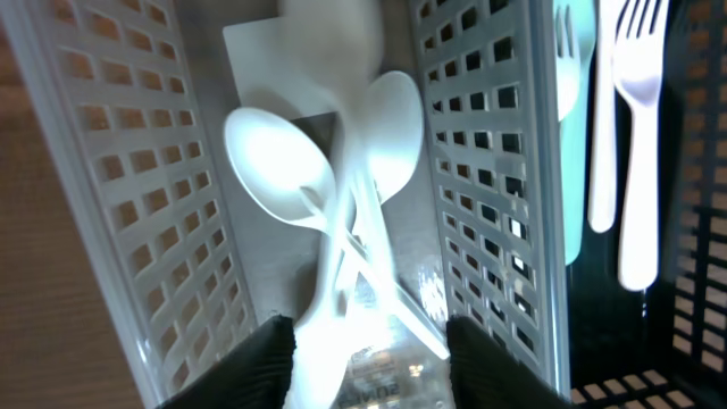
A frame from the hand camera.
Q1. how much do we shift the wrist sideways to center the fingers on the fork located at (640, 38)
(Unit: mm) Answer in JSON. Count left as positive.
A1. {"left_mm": -132}

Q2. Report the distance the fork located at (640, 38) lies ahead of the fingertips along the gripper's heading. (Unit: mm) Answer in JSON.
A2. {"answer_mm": 123}

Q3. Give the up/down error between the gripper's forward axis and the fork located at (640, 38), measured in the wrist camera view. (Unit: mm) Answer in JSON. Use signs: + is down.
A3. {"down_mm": -67}

